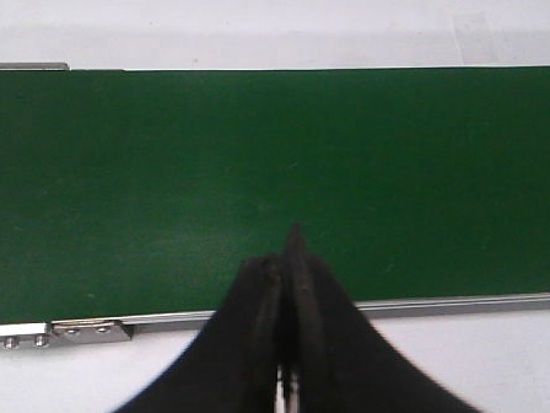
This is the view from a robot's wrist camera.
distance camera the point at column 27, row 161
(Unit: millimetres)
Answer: 345 mm.
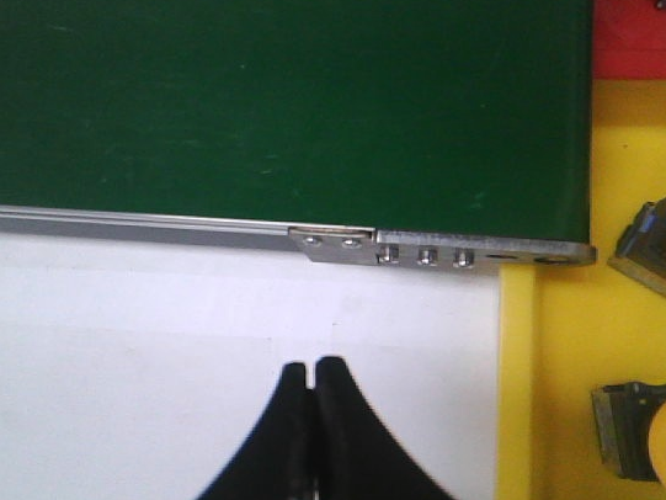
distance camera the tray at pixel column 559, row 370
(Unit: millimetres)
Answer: 279 mm.
